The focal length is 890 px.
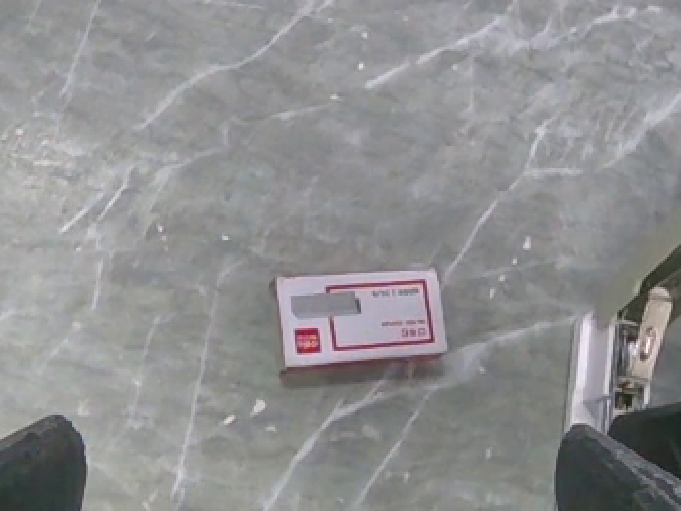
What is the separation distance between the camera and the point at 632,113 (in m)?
0.441

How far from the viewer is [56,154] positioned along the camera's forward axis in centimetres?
36.8

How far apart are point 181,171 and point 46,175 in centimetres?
5.4

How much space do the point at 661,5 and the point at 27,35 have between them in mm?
310

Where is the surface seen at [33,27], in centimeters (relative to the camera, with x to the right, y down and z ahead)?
(-12.9, -9.5, 38.2)

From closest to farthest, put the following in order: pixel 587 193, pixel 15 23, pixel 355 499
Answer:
pixel 355 499
pixel 15 23
pixel 587 193

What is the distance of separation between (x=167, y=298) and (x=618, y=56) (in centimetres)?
25.5

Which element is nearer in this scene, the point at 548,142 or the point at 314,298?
the point at 314,298

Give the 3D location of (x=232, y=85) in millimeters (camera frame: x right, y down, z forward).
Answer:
(-47, -73, 395)

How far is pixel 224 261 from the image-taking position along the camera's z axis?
0.371 m

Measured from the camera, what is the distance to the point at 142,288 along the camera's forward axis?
360 millimetres

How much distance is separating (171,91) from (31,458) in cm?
28.3

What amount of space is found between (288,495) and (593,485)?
0.240m

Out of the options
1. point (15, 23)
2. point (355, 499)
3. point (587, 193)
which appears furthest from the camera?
point (587, 193)

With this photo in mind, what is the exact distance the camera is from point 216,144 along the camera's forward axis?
38.5 centimetres

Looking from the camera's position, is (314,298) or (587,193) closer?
(314,298)

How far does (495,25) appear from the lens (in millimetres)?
437

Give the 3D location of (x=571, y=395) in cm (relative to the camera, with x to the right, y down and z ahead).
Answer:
(10.3, 6.2, 38.9)

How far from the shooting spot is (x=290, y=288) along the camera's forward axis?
1.173 feet

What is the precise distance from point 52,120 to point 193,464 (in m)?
0.153

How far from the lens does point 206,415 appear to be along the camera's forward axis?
0.350m

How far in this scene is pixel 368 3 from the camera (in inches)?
16.65

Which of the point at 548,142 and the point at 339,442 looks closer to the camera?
the point at 339,442
